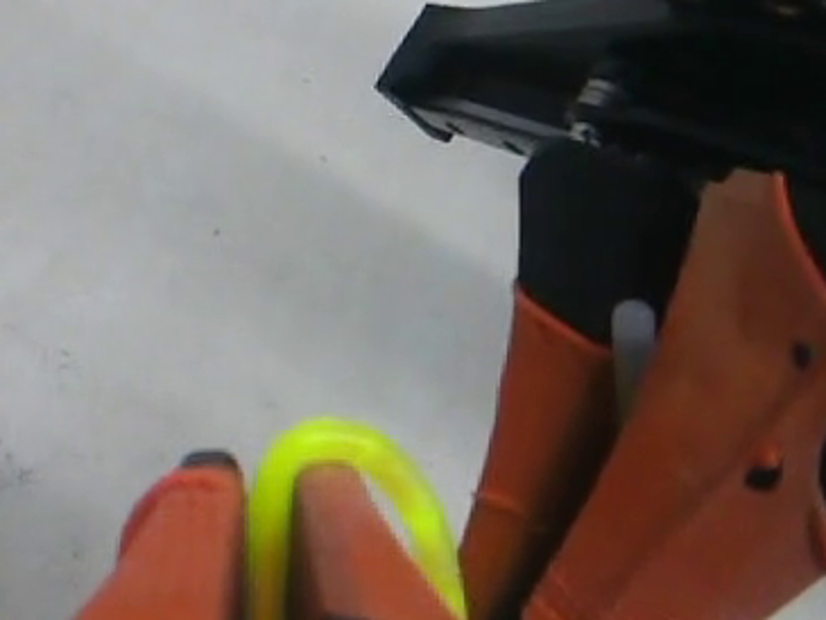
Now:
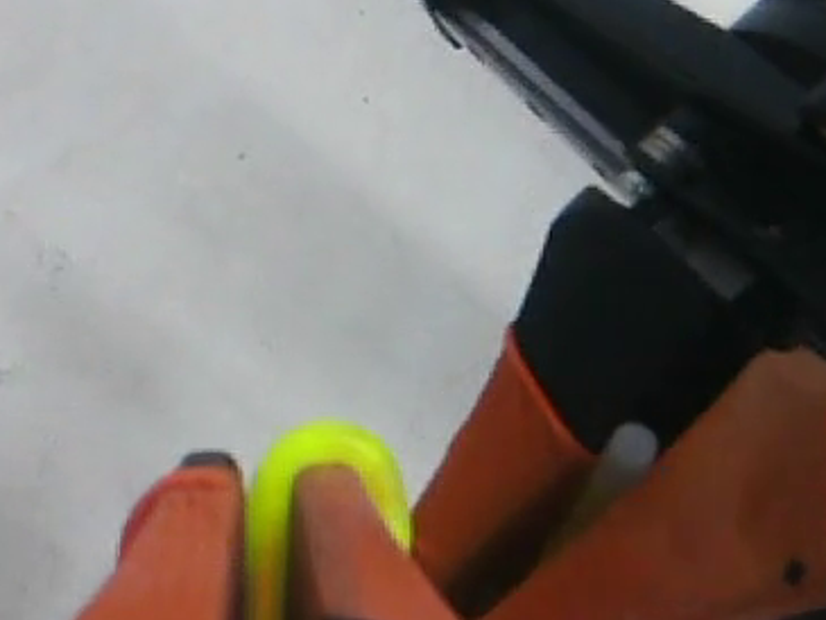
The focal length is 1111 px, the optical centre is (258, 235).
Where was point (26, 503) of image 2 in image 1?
[67, 589]
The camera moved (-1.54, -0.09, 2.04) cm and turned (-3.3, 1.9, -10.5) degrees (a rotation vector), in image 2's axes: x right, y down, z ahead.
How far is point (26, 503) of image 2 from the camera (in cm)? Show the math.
Same point in image 1: (67, 589)
Lens distortion: small
Corrected for the turn = (67, 589) rotated by (3.3, -1.9, 10.5) degrees = (-23, 479)
Parallax in x = -23 − 26 = -49 px
Pixels from centre = -23 − 258 = -281 px
Depth = (focal length × move right − pixels from centre × move ahead) ÷ parallax = (1111 × (-1.54) − (-281) × 2.04) ÷ (-49) = (-1710.94 − (-573.24)) ÷ (-49) = -1137.7 ÷ (-49) = 23.2 cm
